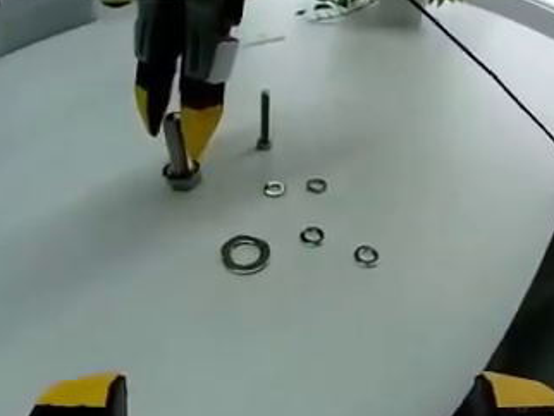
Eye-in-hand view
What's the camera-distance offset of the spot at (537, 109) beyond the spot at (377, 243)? Approximately 253 mm.
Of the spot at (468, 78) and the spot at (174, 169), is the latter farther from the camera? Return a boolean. False
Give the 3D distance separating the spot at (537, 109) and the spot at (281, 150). Approximately 512 mm.
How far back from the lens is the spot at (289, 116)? Approximately 417 mm.
